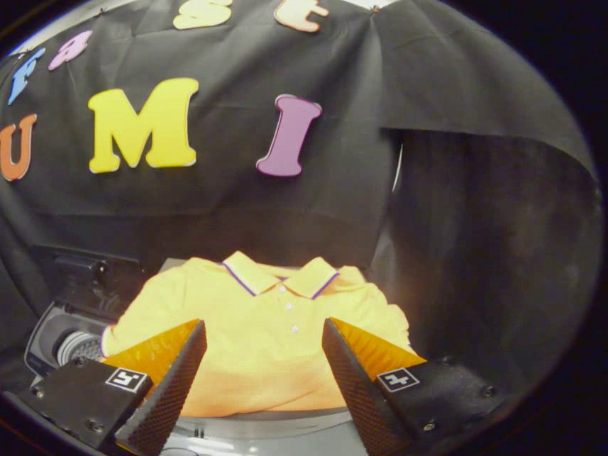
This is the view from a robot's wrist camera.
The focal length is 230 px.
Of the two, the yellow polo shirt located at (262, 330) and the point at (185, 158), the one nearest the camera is the yellow polo shirt located at (262, 330).
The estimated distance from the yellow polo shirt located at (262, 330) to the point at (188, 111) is 0.621m.
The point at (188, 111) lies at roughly 0.487m from the camera.
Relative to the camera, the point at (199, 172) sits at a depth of 0.582m.
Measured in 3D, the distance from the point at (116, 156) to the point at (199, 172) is 0.277m.
